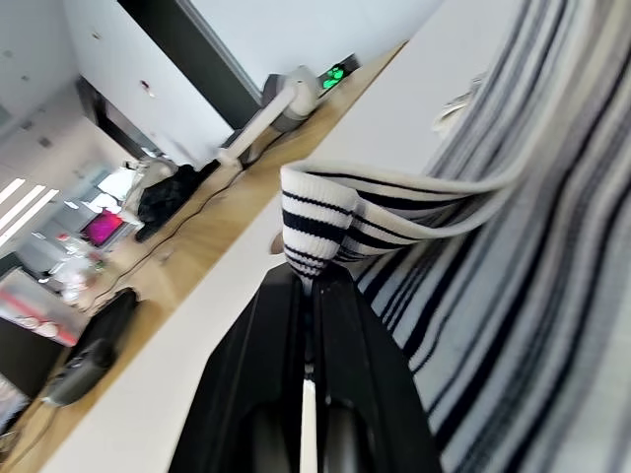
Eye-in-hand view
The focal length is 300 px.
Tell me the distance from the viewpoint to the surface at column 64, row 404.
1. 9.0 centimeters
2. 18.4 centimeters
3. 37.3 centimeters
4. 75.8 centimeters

3

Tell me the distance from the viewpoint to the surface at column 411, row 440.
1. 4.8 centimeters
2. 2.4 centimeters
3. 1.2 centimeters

1

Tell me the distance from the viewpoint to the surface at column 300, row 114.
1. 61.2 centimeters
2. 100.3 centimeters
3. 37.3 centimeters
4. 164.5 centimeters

1

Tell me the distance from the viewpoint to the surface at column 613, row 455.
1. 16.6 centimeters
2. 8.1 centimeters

2

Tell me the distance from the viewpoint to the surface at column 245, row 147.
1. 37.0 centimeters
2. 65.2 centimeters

2

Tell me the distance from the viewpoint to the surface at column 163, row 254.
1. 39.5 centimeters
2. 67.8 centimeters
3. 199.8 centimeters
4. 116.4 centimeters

2

